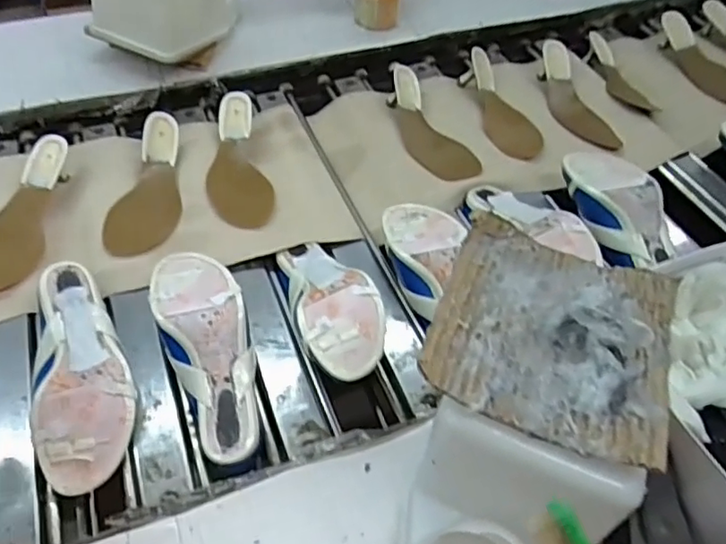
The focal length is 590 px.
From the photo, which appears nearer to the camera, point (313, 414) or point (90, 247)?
point (313, 414)

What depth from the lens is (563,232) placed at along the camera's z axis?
67.2cm

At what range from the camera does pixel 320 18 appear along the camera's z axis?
3.384 feet

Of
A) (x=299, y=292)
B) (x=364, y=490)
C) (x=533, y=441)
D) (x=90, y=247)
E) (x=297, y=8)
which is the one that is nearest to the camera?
(x=533, y=441)

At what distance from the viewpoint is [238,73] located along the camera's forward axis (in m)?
0.928

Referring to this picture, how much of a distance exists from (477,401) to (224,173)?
1.768 feet

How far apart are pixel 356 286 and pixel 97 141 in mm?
488

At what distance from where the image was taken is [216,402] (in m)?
0.559

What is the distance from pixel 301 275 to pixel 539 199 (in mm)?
379

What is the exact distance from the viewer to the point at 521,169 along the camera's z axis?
845 millimetres

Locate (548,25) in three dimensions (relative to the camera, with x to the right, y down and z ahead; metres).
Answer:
(0.346, -0.461, 1.118)

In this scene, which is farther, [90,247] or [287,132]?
[287,132]

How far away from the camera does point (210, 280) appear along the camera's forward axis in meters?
0.604

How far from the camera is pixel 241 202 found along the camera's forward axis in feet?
2.518

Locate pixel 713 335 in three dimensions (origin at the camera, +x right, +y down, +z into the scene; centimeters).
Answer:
(34.0, 6.1, 58.6)

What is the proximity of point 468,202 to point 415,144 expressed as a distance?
0.463ft

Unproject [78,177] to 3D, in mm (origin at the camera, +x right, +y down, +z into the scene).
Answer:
(-387, -128, 790)

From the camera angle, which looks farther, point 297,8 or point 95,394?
point 297,8

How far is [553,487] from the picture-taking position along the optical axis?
370mm

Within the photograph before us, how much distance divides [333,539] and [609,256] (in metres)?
0.488

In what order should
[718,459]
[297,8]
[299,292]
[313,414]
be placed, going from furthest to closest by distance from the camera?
[297,8] > [299,292] > [313,414] > [718,459]

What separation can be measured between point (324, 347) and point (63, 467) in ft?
0.842

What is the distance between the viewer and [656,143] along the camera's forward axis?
3.048 ft
